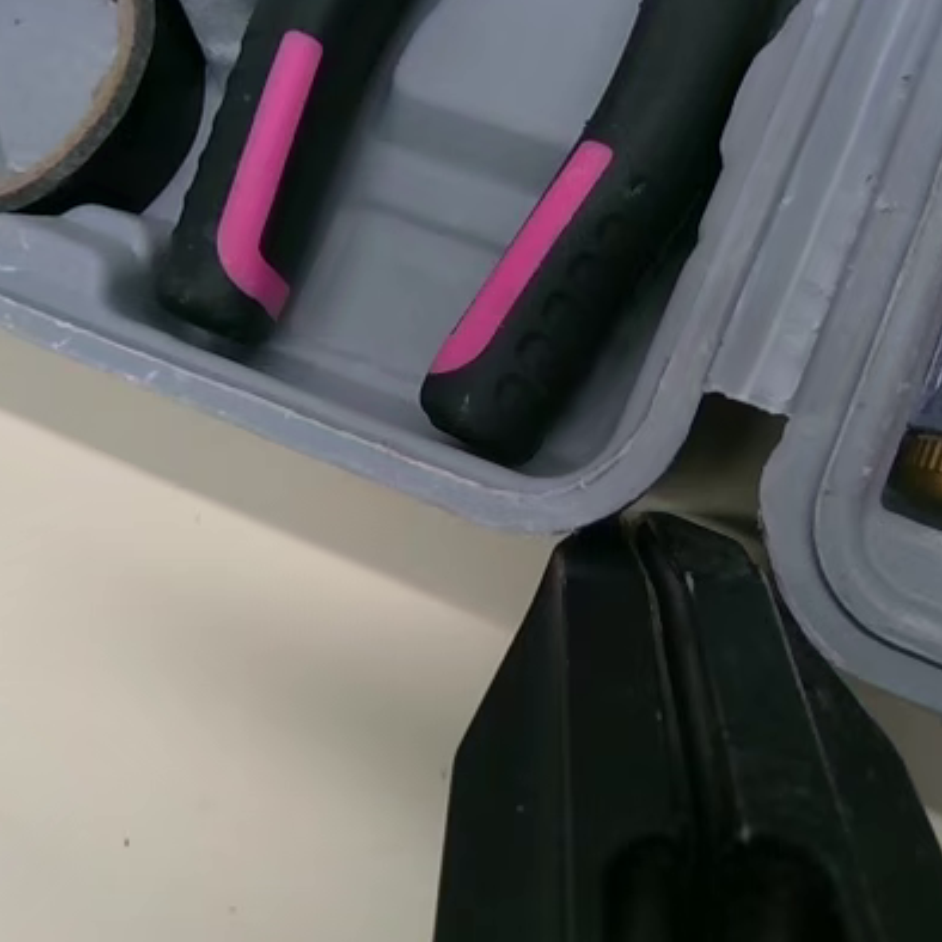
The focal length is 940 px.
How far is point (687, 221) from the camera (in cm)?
10.0
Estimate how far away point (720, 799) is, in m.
0.059
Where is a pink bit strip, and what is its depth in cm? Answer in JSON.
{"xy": [290, 89], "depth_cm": 10.2}
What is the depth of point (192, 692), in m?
0.112
